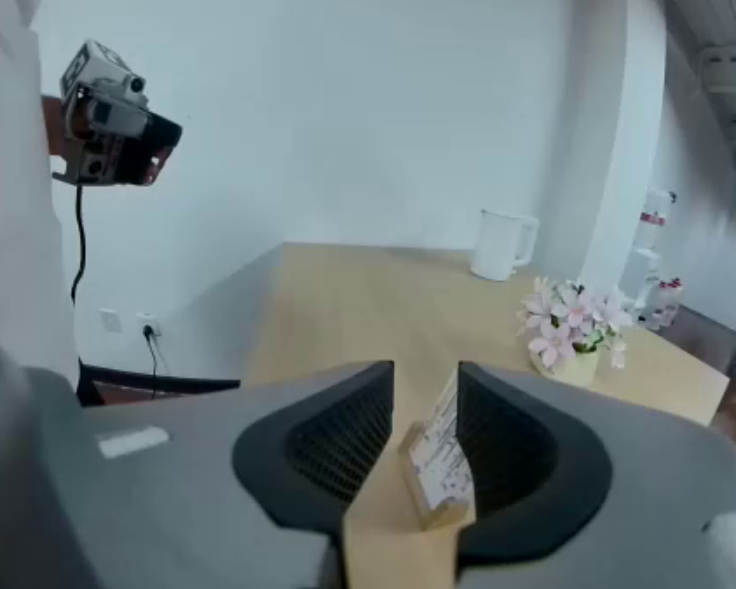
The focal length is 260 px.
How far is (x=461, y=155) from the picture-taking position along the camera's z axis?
3.009 feet

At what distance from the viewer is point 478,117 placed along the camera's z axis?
2.768 ft

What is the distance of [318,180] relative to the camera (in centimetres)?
89.6

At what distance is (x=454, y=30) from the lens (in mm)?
657

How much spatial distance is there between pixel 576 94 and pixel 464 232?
987mm

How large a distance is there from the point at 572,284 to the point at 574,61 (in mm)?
1381

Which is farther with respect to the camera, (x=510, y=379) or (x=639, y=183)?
(x=639, y=183)

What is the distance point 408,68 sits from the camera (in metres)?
0.73

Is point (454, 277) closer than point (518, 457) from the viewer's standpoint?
No

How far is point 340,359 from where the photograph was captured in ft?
1.50

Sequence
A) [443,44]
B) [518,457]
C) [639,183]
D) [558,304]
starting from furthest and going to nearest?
[639,183], [443,44], [558,304], [518,457]

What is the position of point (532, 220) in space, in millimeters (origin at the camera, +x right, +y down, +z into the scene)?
(541, -231, 733)

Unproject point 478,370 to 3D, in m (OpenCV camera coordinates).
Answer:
(0.043, 0.032, 0.100)

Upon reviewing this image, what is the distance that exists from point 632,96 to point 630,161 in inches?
13.17

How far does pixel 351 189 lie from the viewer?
92.7cm

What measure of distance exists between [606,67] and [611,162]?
0.53 meters

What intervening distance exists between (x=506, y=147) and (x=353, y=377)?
1215 millimetres

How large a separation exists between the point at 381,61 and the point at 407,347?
3.085 ft

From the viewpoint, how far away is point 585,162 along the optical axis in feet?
2.95

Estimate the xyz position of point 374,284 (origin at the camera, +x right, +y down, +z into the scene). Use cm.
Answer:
(1.6, -2.6, 73.3)

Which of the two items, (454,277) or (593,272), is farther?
(593,272)

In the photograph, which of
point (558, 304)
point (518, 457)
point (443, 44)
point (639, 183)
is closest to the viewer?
point (518, 457)

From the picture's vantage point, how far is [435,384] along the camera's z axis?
41.5 cm
